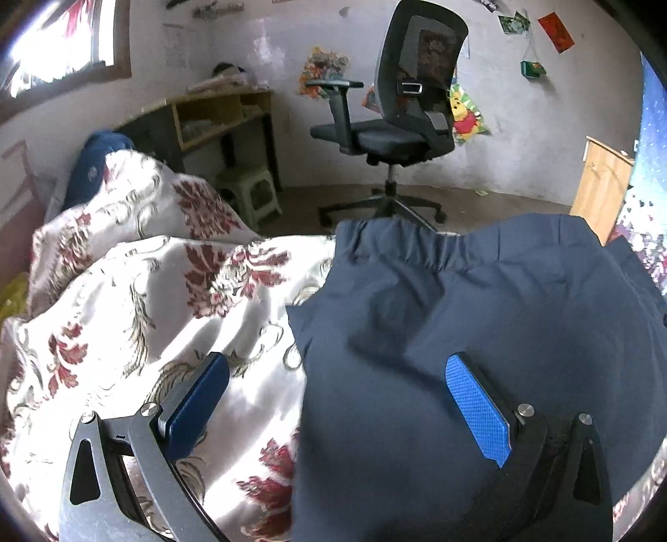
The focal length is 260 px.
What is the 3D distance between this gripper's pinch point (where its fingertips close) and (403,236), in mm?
100

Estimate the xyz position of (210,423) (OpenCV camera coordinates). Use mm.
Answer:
(-98, 114, 162)

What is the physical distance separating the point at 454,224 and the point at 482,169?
0.721m

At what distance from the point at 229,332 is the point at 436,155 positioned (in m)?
0.875

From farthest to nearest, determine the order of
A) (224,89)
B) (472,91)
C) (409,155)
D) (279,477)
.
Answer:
(472,91), (224,89), (409,155), (279,477)

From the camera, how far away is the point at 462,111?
1264 mm

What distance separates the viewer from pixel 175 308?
232 mm

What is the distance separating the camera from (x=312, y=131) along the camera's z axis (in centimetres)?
91.9

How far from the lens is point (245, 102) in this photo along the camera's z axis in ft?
3.361

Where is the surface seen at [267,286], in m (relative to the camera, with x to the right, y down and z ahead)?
(-0.079, 0.008, 0.295)

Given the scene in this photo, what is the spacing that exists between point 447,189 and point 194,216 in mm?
1710

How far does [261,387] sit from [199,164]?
1409 millimetres

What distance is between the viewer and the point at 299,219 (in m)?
1.329

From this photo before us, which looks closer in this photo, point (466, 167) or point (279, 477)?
point (279, 477)

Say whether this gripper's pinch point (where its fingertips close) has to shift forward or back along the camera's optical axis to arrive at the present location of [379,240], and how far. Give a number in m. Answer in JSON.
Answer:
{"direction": "forward", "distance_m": 0.052}

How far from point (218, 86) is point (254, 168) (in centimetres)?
51.3

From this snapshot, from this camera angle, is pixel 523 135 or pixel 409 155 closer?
pixel 409 155

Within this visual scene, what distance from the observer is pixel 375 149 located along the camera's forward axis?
754mm

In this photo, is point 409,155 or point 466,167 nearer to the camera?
point 409,155

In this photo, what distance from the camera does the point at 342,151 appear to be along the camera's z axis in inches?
31.48

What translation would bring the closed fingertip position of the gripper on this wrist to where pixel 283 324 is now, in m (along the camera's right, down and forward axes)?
(-0.053, 0.012, 0.135)

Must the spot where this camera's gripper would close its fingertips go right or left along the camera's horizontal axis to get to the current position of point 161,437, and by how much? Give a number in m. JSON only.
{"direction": "left", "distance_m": 0.051}

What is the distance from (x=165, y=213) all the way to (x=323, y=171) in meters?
1.465

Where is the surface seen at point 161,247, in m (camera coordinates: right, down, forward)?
(-0.218, -0.041, 0.266)

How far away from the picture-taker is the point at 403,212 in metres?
1.058

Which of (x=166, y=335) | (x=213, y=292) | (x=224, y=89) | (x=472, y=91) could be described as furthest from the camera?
(x=472, y=91)

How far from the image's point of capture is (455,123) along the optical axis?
4.366 ft
